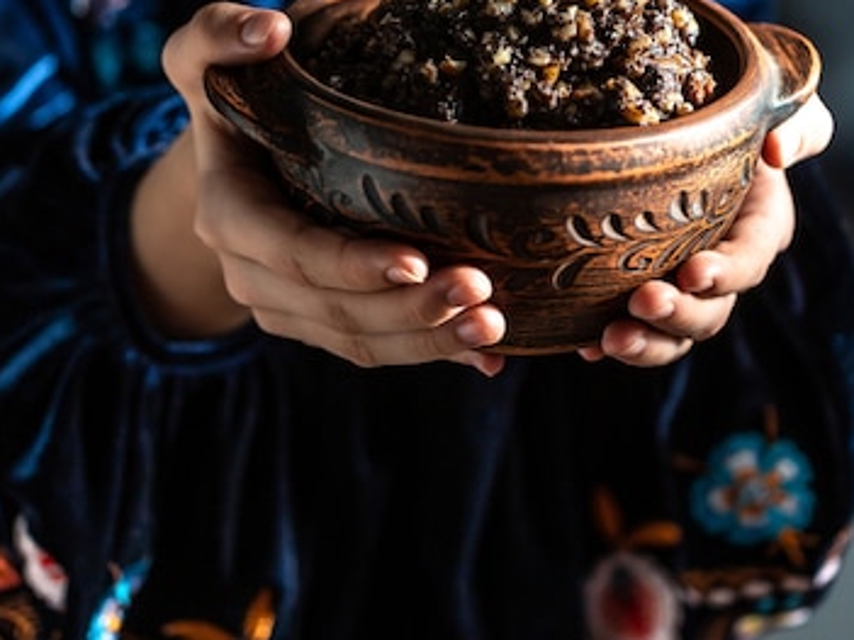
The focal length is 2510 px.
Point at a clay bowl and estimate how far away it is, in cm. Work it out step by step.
Position in the image: (519, 176)
Edges: (217, 108), (748, 181)
Apparent span = √((748 - 217)² + (181 - 108)²) = 536 px
Real span ≈ 16.5 cm
Depth = focal length · real span / apparent span = 2510 · 16.5 / 536 = 77.3 cm
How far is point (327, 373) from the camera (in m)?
1.02
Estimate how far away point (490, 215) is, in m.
0.76
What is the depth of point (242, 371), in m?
1.00
